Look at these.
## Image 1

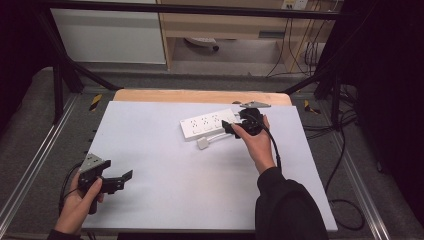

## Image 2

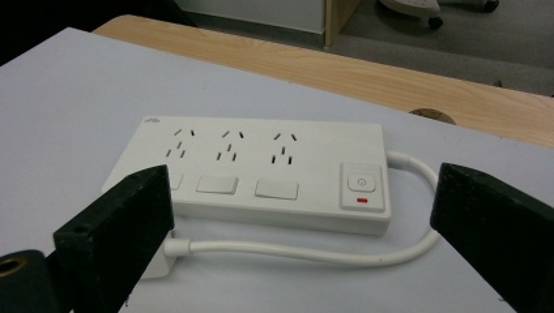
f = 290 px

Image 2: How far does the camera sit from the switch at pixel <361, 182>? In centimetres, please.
19.4 centimetres or so.
